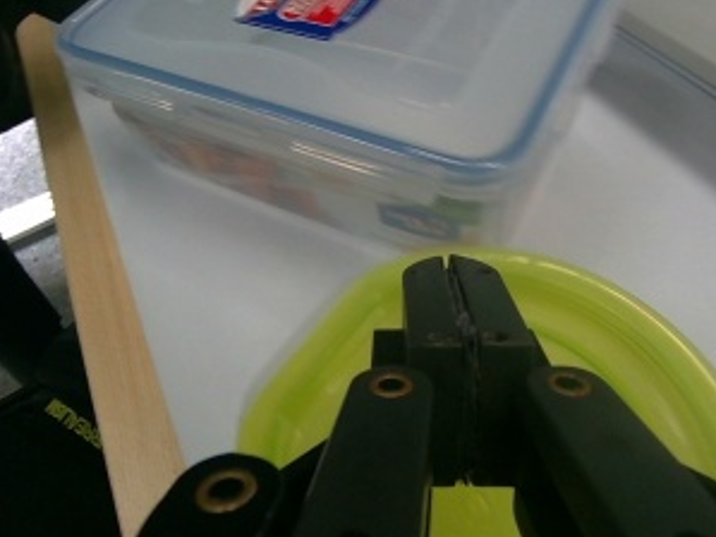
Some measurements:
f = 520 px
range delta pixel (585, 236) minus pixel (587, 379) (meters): 0.132
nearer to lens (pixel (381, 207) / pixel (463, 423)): pixel (463, 423)
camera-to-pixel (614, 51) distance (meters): 0.257
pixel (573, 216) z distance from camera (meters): 0.209
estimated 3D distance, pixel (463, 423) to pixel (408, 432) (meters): 0.023
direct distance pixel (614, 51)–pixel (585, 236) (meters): 0.119
